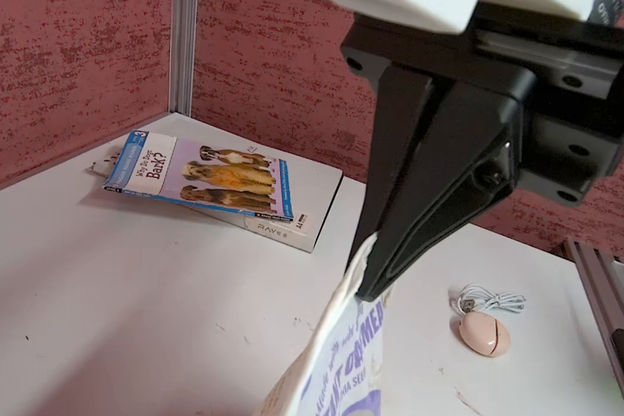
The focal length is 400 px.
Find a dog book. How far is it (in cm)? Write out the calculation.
Location: (175, 169)
Edge pixels: (118, 158), (289, 191)
Size in the image = √((289 - 118)² + (191 - 158)²) = 174 px
Physical size ≈ 22.8 cm
Depth = focal length · physical size / size in the image = 400 · 22.8 / 174 = 52.4 cm
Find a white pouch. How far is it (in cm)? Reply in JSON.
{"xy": [318, 413], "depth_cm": 13.6}
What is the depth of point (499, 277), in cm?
53.6
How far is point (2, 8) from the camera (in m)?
0.444
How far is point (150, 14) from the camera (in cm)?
66.8
